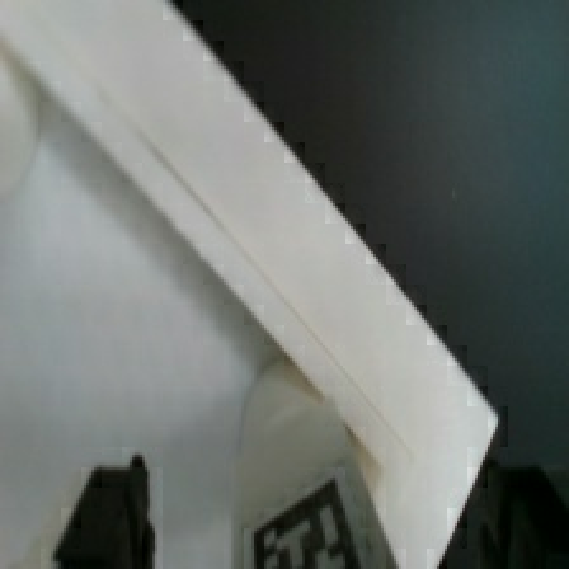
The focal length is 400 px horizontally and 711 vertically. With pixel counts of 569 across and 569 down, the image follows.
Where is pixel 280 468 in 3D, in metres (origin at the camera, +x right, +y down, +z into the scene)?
(-0.002, 0.026, 0.100)

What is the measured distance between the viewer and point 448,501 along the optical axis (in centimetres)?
12.5

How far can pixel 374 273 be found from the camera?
0.115m

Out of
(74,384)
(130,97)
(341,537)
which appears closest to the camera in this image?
(341,537)

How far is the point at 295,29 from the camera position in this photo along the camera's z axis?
132mm

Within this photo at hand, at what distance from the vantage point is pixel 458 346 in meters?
0.151

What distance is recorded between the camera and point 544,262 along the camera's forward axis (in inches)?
5.94

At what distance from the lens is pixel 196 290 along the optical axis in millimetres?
135

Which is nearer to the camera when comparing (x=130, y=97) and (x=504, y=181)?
(x=130, y=97)

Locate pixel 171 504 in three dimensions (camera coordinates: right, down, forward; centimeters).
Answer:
(-4.1, 4.5, 14.2)

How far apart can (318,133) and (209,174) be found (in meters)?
0.045

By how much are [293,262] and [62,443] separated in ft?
0.289

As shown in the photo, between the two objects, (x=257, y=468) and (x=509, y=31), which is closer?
(x=257, y=468)

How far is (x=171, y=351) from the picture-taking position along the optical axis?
0.136m

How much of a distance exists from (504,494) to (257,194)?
6.9cm

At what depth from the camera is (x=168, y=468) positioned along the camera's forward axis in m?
0.141

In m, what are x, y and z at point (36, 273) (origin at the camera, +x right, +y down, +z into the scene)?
(-0.081, -0.001, 0.129)

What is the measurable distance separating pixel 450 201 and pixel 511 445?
0.202ft

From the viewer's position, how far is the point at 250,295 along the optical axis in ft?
0.366

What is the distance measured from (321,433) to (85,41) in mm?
81

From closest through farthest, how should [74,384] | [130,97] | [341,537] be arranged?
1. [341,537]
2. [130,97]
3. [74,384]

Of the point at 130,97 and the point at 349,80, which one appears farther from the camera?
the point at 349,80

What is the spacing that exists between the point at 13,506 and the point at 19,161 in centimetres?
6.7
